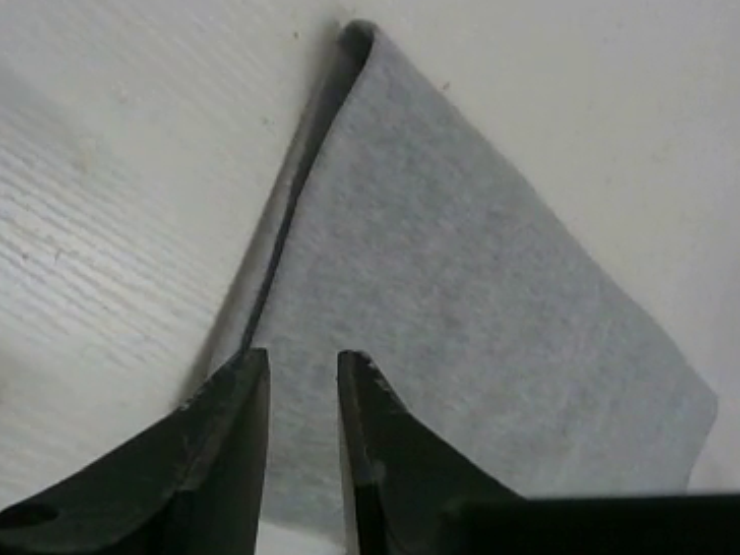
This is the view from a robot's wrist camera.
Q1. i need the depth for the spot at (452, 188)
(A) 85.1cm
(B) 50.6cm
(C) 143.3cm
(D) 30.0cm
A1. (D)

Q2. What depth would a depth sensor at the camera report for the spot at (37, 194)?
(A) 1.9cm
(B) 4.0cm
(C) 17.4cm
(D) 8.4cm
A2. (C)

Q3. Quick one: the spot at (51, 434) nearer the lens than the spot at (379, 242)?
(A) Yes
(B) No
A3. (A)

